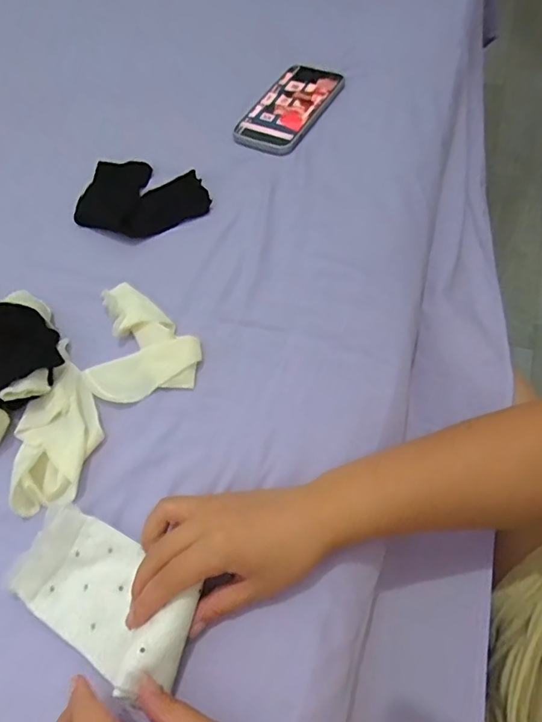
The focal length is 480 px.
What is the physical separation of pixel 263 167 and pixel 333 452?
337mm

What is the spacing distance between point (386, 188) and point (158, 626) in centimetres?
44.4

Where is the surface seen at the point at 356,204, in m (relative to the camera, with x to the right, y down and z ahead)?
(0.086, -0.159, 0.488)

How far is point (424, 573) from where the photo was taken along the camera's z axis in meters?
0.420

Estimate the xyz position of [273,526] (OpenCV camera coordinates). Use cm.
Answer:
(0.1, 10.6, 30.9)

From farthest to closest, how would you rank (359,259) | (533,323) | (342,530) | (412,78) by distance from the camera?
(533,323) → (412,78) → (359,259) → (342,530)

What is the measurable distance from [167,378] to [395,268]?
24.7 cm

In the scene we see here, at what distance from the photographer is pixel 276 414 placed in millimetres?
402

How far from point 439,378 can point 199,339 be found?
24.1 cm

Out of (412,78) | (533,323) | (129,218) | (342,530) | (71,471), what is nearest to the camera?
(342,530)

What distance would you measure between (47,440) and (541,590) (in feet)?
1.472

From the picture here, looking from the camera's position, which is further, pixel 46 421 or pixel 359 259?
pixel 359 259

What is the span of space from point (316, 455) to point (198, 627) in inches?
5.85

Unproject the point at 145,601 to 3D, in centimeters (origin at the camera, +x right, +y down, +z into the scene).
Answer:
(-7.9, 15.1, 30.3)

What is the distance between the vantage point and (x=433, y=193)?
1.787ft

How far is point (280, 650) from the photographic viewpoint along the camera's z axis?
1.031 ft

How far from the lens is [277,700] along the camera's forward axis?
0.301m

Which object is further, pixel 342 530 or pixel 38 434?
pixel 38 434

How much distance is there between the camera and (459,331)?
0.494m

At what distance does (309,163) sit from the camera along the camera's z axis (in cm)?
53.0

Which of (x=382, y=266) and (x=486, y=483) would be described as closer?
(x=486, y=483)

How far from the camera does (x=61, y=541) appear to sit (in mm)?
338

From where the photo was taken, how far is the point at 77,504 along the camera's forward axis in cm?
37.2
